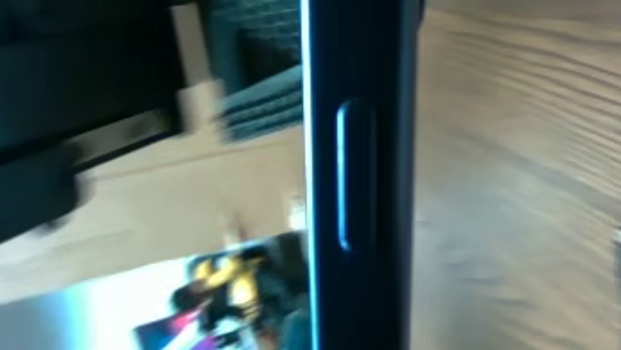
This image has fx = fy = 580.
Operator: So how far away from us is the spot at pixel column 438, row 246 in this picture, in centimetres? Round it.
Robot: 44
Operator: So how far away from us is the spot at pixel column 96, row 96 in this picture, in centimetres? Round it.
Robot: 18
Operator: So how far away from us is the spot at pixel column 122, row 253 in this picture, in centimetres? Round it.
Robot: 89
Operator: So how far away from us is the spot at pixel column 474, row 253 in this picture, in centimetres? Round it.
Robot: 38
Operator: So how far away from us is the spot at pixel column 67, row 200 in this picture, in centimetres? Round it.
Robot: 17
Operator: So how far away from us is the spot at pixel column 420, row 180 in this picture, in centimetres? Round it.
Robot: 44
